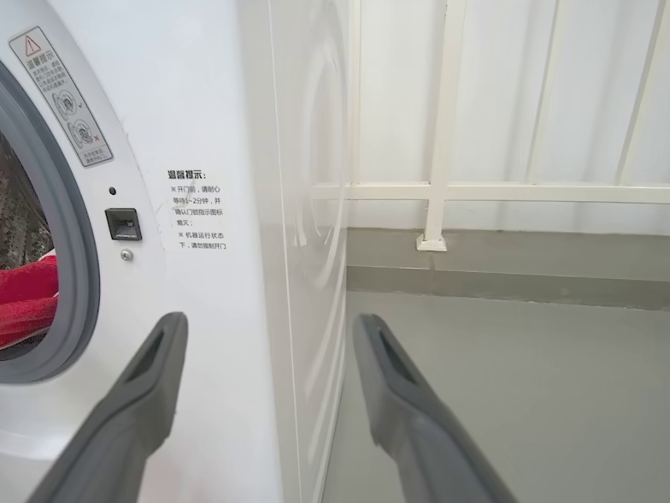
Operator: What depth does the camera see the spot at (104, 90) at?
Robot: 0.214 m
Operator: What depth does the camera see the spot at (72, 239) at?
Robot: 0.274 m
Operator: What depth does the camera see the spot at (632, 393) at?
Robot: 0.832 m
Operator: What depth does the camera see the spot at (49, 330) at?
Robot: 0.318 m
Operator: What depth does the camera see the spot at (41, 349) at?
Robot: 0.324 m
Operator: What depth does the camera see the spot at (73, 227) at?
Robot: 0.270 m
